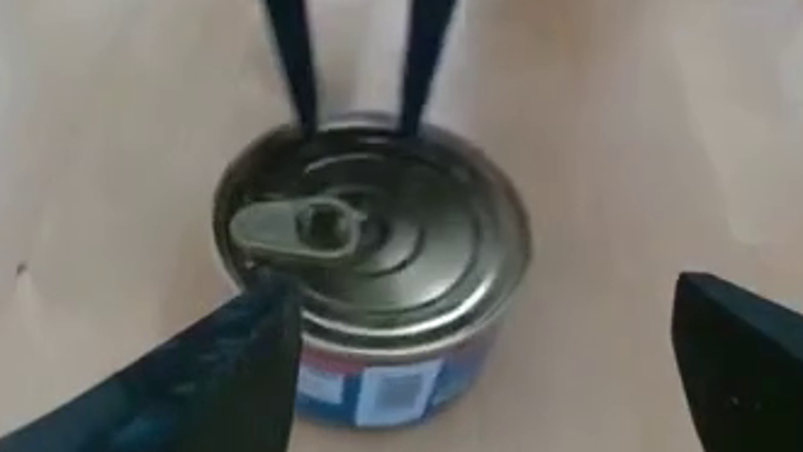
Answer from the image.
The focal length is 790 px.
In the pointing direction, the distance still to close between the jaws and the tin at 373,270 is 7.7cm.
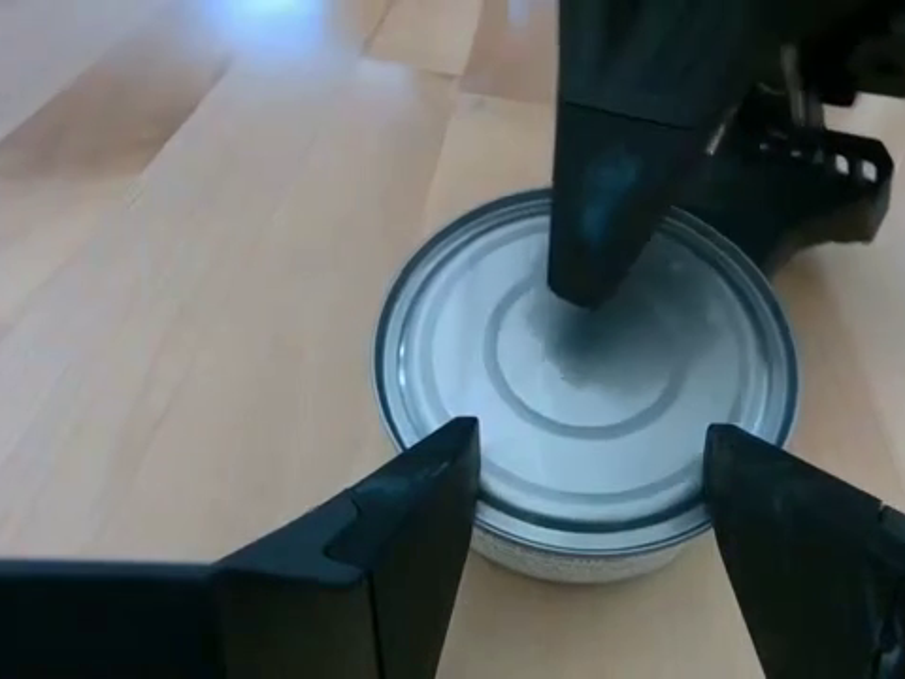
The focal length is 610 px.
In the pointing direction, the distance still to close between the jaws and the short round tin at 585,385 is 0.7cm.
